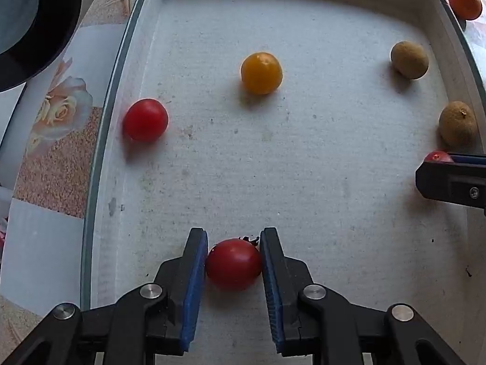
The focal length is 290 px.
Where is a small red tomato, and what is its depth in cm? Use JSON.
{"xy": [144, 120], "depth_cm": 12.9}
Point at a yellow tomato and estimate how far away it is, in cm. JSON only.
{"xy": [261, 72], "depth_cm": 13.7}
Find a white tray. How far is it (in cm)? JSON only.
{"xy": [325, 179], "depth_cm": 13.9}
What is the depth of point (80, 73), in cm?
16.0
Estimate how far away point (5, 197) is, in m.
0.54
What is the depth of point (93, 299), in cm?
9.6
